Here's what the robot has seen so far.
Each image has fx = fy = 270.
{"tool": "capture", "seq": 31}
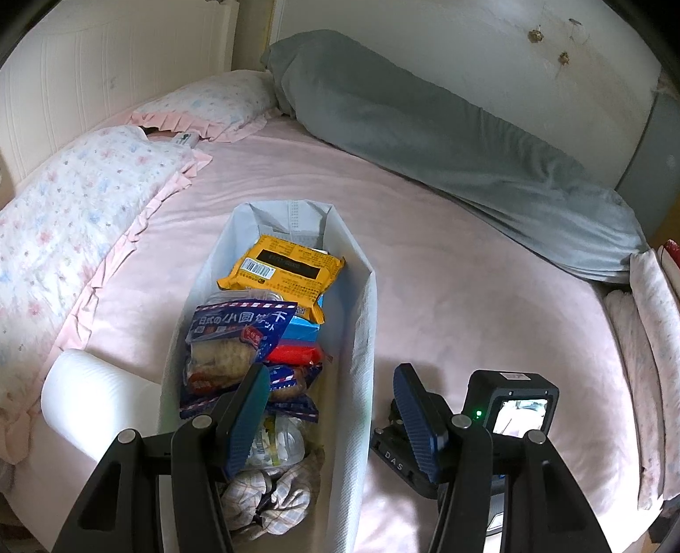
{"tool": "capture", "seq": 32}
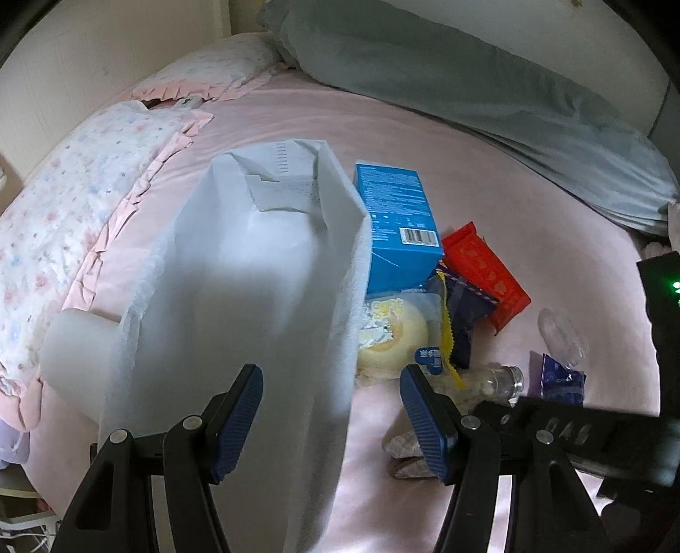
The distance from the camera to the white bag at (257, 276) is 24.8 cm.
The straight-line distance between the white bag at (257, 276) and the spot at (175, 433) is 19.5 cm.
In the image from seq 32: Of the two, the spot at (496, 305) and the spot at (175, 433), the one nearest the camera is the spot at (175, 433).
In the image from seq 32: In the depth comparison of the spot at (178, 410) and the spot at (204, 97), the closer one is the spot at (178, 410).
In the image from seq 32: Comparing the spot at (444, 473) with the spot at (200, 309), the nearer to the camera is the spot at (444, 473).
